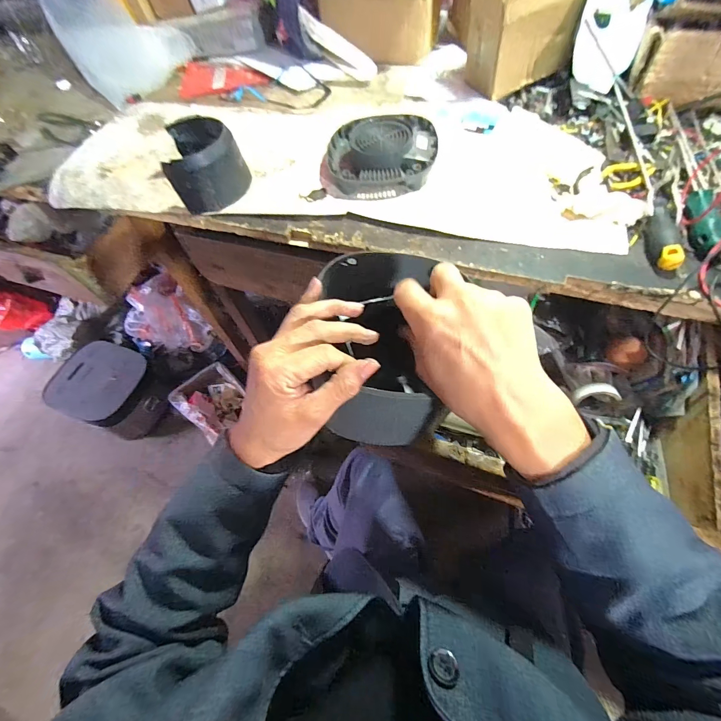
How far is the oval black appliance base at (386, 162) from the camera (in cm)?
51.9
